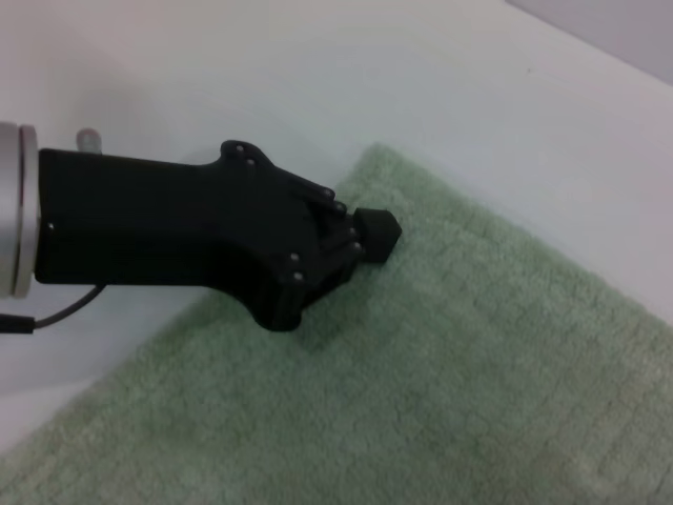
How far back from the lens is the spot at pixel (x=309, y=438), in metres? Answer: ~0.239 m.
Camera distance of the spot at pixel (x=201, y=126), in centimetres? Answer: ~34.0 cm.
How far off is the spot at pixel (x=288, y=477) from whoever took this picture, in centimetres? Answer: ~23.2 cm.
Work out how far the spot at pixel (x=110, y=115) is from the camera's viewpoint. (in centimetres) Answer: ~35.0 cm.
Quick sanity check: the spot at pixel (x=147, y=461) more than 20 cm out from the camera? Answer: Yes.
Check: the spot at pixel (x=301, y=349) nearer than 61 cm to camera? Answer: Yes.
